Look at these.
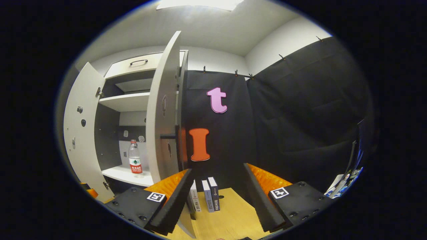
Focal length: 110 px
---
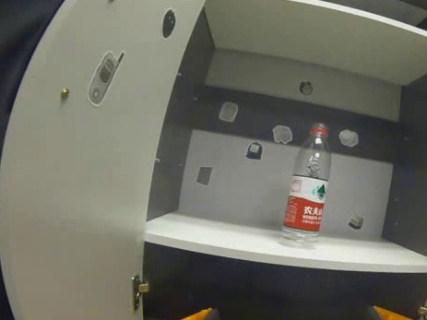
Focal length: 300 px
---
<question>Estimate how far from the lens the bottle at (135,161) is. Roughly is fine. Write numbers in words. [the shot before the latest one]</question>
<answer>Thirty-eight centimetres</answer>
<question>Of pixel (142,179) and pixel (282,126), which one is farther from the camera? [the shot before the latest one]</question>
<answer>Pixel (282,126)</answer>
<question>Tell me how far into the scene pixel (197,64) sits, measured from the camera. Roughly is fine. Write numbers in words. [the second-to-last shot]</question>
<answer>One hundred fifty centimetres</answer>
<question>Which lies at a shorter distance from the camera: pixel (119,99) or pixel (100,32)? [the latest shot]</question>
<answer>Pixel (100,32)</answer>
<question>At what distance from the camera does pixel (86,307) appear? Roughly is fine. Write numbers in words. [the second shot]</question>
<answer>Twenty-four centimetres</answer>
